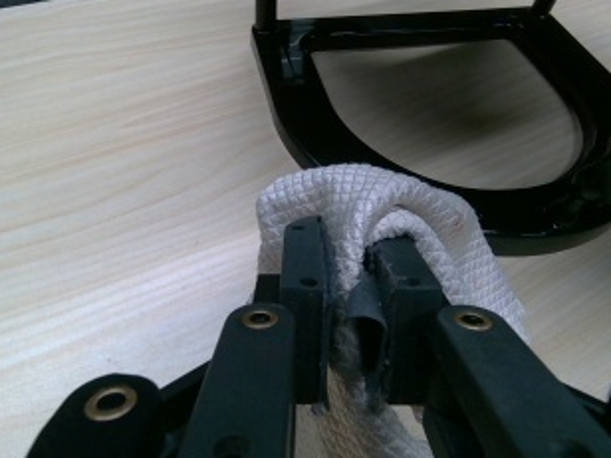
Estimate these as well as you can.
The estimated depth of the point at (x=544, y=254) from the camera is 24.5 centimeters.
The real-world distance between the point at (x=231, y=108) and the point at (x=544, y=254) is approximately 21.8 centimeters.
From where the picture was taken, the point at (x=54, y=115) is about 27.7 centimeters away.
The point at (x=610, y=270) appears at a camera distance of 24.2 centimeters.
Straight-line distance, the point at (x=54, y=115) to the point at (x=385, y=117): 22.0 centimeters.
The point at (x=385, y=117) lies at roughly 29.8 centimeters from the camera.
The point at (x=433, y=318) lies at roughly 7.8 centimeters from the camera.
